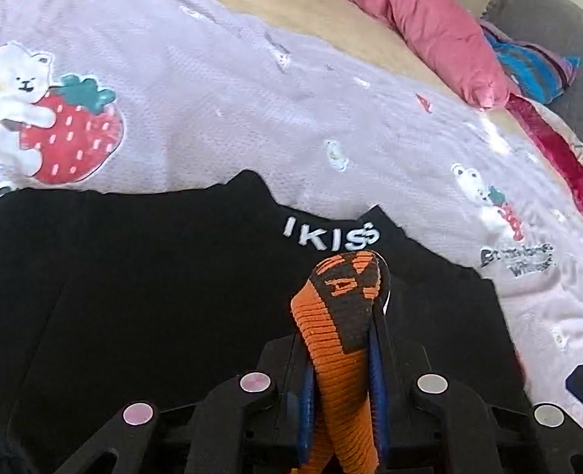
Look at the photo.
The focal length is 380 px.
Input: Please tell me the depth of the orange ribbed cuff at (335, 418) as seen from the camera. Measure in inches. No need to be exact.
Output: The orange ribbed cuff at (335, 418) sits about 4 inches away.
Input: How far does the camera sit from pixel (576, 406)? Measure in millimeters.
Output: I'd estimate 324 millimeters.
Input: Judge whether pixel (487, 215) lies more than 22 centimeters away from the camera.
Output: Yes
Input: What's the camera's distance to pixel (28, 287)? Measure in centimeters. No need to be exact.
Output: The camera is 16 centimeters from pixel (28, 287).
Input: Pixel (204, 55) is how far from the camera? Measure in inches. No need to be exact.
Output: It's about 15 inches away.
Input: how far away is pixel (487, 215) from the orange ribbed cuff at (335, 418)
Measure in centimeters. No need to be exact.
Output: roughly 48 centimeters
